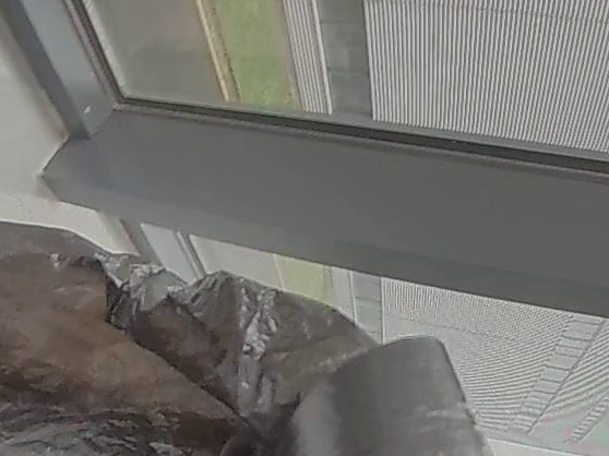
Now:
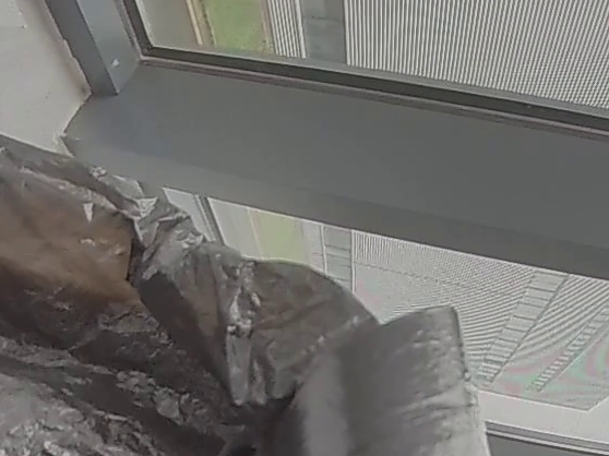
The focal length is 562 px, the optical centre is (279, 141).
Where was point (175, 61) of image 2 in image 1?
[151, 109]
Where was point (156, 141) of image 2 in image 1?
[121, 178]
